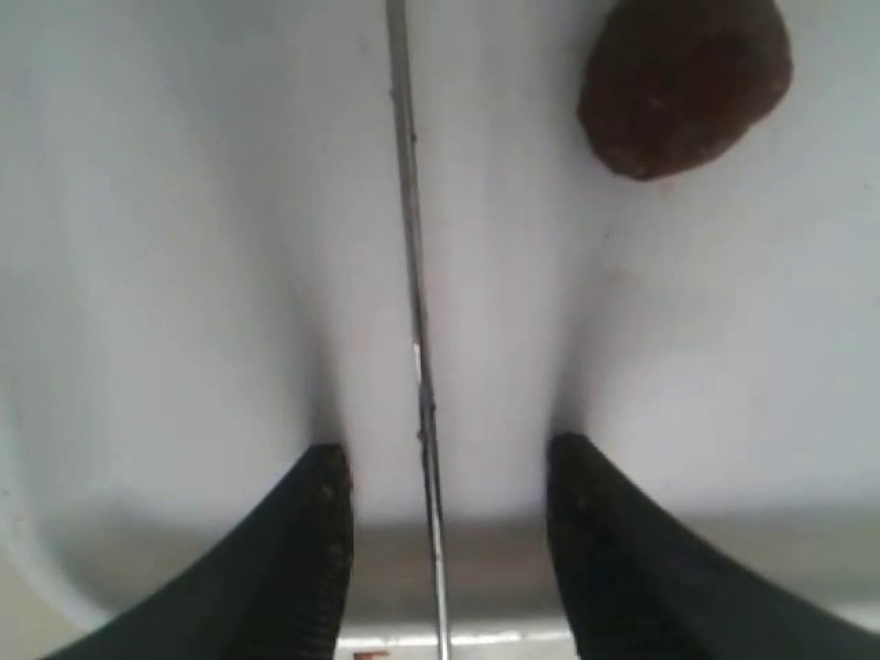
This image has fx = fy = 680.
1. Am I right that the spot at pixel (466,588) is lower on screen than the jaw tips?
Yes.
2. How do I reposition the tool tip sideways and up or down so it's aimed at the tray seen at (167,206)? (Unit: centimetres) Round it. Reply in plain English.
Just 5 centimetres left and 5 centimetres up.
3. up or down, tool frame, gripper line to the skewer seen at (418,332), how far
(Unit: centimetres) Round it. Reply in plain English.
Roughly 3 centimetres up.
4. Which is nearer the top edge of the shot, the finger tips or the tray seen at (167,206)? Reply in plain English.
The tray seen at (167,206) is closer to the top edge than the finger tips.
